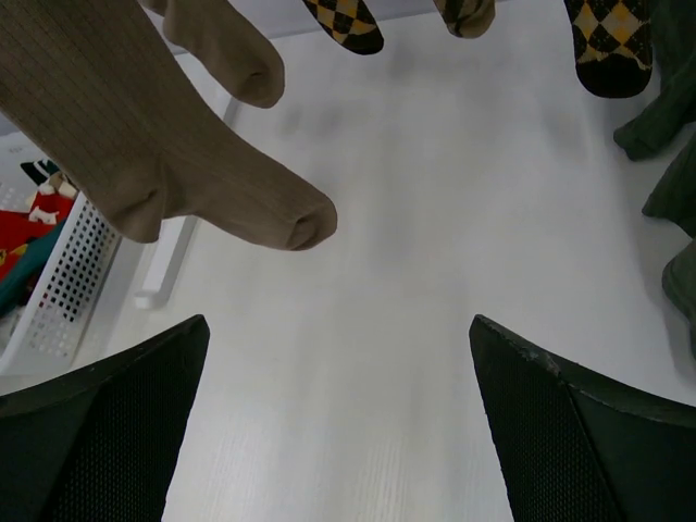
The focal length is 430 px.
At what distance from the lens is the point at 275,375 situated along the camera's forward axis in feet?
1.457

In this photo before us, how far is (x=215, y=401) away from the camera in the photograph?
45.0 centimetres

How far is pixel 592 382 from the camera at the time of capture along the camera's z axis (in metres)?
0.089

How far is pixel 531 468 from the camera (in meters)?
0.101

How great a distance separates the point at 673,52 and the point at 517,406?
1.692 ft

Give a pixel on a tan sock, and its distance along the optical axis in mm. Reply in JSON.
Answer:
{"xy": [163, 152], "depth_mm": 235}

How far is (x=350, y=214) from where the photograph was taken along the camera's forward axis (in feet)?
1.659

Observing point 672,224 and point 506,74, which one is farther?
point 506,74

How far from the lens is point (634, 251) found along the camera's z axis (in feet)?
1.295

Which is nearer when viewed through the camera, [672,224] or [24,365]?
[672,224]

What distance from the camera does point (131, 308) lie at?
541 mm

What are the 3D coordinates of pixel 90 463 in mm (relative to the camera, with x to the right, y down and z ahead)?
(-49, 38, 80)

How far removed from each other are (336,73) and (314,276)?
12.93 inches

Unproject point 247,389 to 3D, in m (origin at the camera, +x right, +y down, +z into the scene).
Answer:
(-0.106, 0.131, 0.446)

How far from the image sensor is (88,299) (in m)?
0.544

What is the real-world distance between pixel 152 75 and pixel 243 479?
0.359 meters

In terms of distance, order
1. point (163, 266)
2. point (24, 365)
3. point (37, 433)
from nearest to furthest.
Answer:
point (37, 433)
point (24, 365)
point (163, 266)

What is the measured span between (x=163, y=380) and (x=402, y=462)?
0.315m
